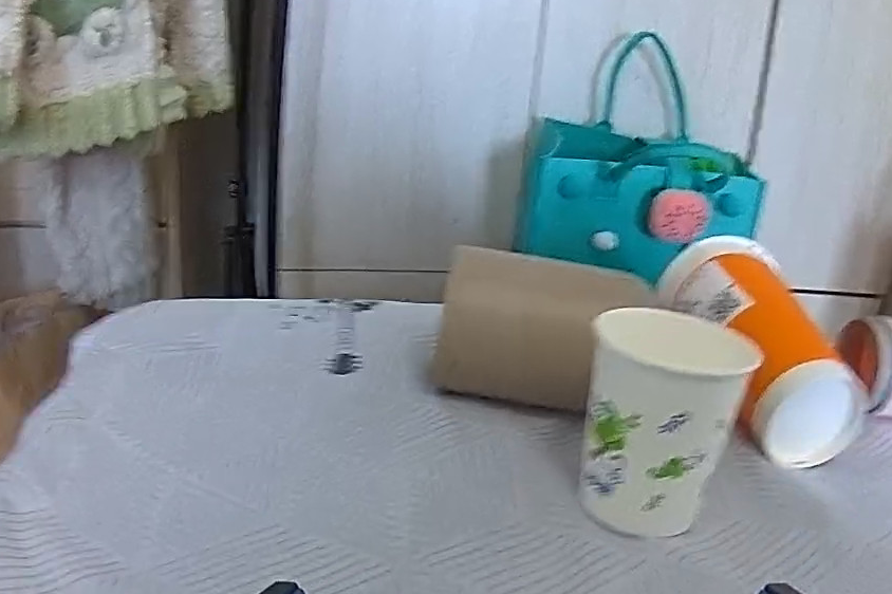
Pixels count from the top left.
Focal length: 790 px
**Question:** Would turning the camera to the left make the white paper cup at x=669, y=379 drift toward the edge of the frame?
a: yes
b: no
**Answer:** a

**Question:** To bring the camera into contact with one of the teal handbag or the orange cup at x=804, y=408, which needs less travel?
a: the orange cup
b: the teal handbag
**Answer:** a

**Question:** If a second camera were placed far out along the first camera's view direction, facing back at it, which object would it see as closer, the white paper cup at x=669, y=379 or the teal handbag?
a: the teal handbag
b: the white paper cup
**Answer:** a

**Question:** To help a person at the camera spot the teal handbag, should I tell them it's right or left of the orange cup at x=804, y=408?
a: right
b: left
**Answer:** b

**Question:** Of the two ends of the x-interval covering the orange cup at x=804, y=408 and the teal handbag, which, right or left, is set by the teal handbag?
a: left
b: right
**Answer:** a

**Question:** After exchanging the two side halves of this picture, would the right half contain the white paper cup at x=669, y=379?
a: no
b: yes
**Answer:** a

